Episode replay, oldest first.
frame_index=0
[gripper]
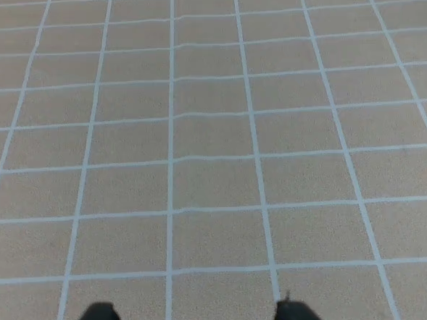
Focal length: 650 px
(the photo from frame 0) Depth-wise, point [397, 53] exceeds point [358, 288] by 0.14 metres.
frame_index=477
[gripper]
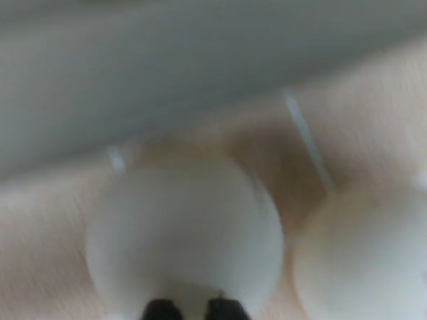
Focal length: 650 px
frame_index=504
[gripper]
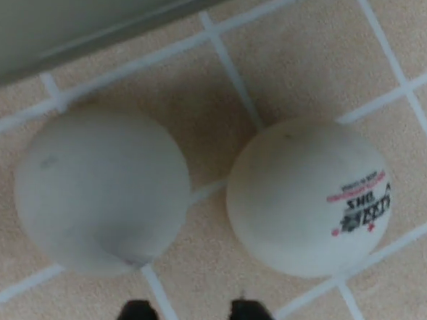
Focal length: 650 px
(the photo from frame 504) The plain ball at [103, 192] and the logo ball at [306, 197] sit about 0.05 metres from each other.
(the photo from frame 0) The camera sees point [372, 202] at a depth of 0.33 metres.
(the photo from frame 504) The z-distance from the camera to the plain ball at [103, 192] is 0.13 metres.
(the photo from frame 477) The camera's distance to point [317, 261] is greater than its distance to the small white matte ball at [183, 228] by 0.02 metres.
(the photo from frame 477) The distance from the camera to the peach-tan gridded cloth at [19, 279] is 0.14 metres.
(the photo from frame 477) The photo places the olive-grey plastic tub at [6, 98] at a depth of 0.06 metres.
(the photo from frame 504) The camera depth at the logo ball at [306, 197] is 0.15 metres.
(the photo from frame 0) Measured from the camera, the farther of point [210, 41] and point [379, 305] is point [210, 41].
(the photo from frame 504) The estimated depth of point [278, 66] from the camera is 0.19 metres.
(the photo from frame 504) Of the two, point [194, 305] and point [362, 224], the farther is point [194, 305].
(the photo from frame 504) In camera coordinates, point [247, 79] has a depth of 0.19 metres.
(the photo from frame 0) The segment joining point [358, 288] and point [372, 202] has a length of 0.05 metres.
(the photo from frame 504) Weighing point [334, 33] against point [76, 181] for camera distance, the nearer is point [76, 181].
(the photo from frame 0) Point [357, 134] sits 0.37 metres from the camera.
